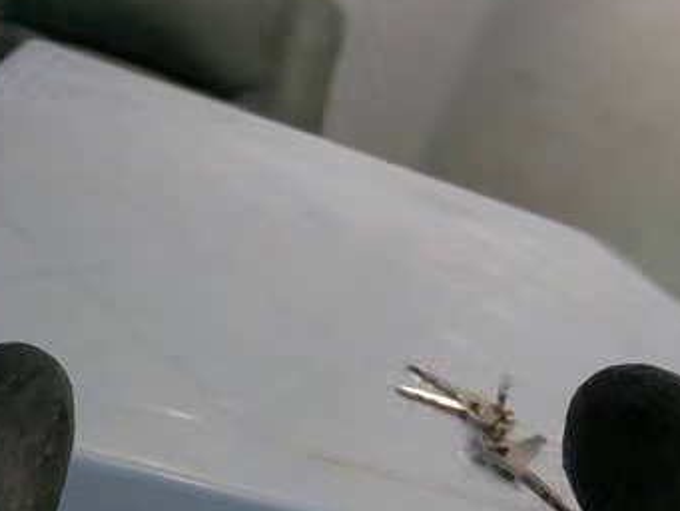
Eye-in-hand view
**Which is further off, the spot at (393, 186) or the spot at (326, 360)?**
the spot at (393, 186)

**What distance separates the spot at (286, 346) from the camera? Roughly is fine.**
38 centimetres

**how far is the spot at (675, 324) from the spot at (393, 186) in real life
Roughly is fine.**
30 centimetres

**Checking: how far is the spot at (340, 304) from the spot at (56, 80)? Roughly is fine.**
38 centimetres

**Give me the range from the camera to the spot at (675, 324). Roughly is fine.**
78 centimetres

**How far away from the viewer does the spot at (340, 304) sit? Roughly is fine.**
47 centimetres

